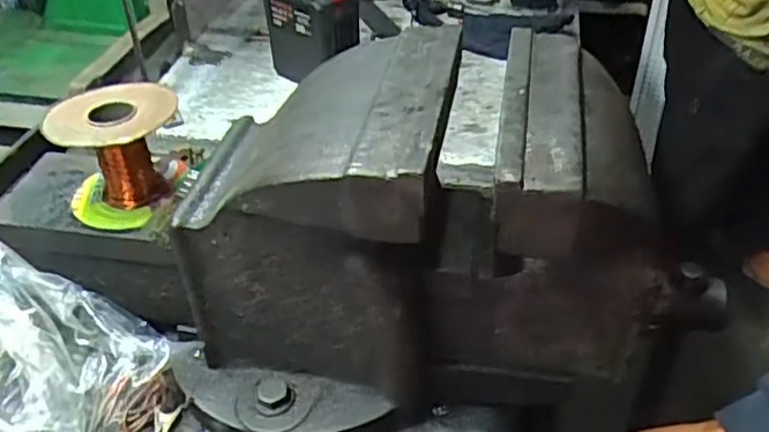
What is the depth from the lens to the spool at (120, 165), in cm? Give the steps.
Opposite edges: (114, 84), (114, 231)
Actual size across the line of sight ≈ 11.6 cm
Apparent size = 231 − 84 = 147 px
Focal length ≈ 700 px
Distance from the camera = focal length × actual size / apparent size = 700 × 11.6 / 147 = 55.2 cm
